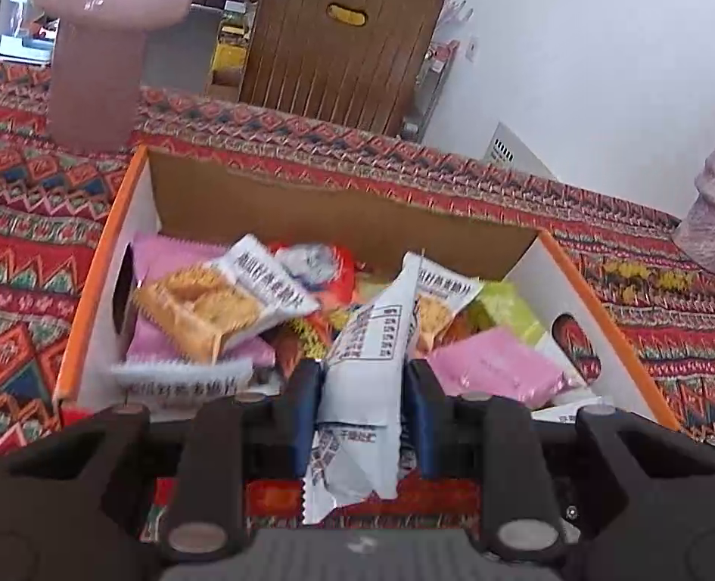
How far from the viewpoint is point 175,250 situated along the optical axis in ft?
1.058

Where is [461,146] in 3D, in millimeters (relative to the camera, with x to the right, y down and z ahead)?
(360, -497, 1897)

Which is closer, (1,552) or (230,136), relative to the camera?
(1,552)

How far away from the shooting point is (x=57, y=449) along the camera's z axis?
80mm

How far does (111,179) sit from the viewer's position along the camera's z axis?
438mm

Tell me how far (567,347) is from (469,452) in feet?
1.097

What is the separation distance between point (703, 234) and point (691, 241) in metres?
0.024

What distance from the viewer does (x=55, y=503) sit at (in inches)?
2.49

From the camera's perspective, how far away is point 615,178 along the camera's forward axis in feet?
3.829

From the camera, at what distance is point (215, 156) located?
1.768 feet

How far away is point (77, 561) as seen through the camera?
5.3cm

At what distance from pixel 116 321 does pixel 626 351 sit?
1.028 feet

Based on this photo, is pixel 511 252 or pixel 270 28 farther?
pixel 270 28

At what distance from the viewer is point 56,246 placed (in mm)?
354

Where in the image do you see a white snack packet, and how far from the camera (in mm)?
(363,373), 132 mm

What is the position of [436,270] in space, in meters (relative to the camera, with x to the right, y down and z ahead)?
(0.057, -0.014, 0.410)

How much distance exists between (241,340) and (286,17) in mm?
1027

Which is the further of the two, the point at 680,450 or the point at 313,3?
the point at 313,3
